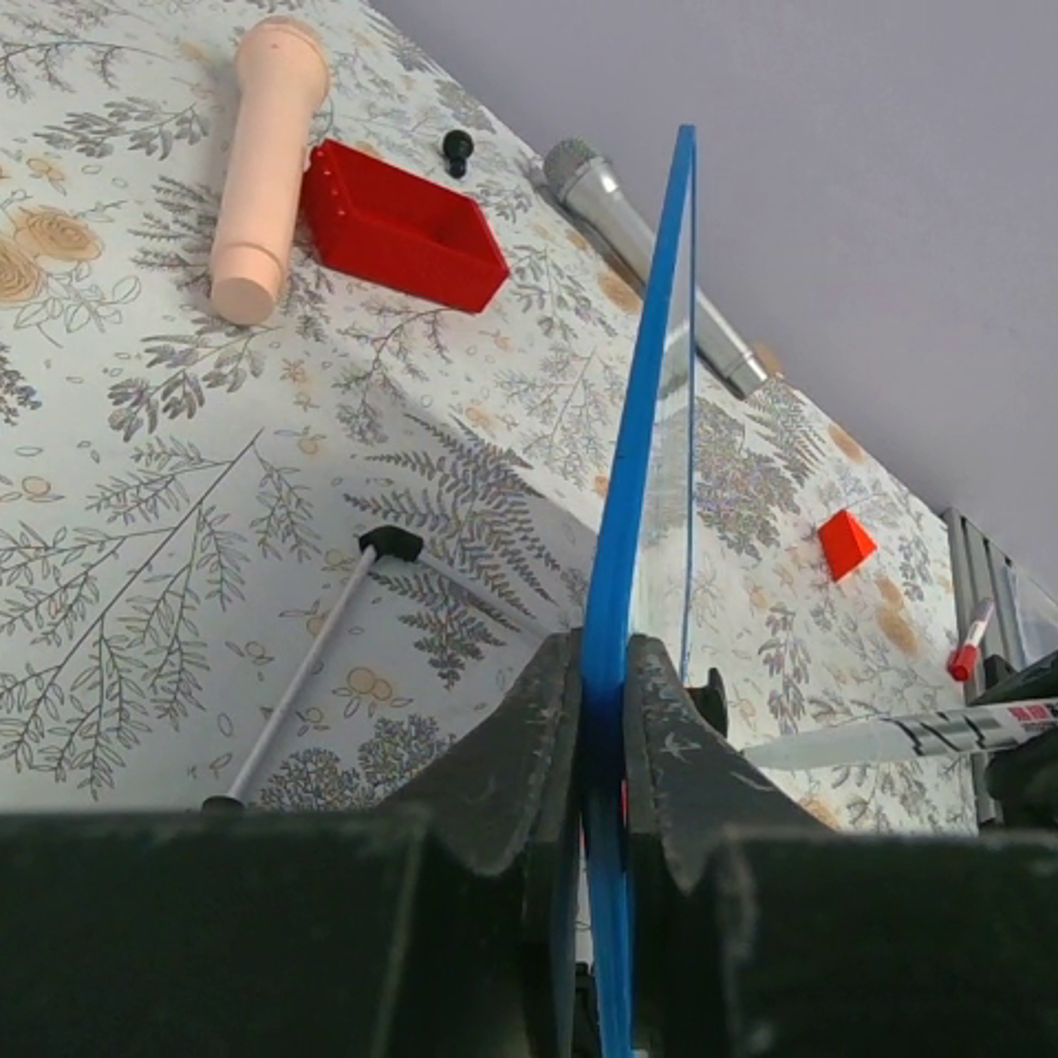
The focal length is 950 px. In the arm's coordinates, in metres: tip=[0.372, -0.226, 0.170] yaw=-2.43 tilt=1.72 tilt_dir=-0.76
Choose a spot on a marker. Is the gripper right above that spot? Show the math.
Marker: pixel (981, 728)
Going straight down, the gripper lands at: (223, 1018)
Gap right in the image ~ 0.104 m
Gap up in the image ~ 0.033 m
Image right, in the arm's axes = (cos(yaw), sin(yaw)) = (cos(-2.43), sin(-2.43)) = (-0.757, -0.653)
Image up, in the arm's axes = (-sin(yaw), cos(yaw)) = (0.653, -0.757)
Move = gap right * image right + gap up * image up = 0.104 * (-0.757, -0.653) + 0.033 * (0.653, -0.757) = (-0.057, -0.093) m
Goal = tip + move = (0.372, -0.226) + (-0.057, -0.093) = (0.315, -0.319) m
Length of the move = sqrt((-0.057)**2 + (-0.093)**2) = 0.109 m
Lined up (within 0.02 m)? 0.109 >= 0.02, so no
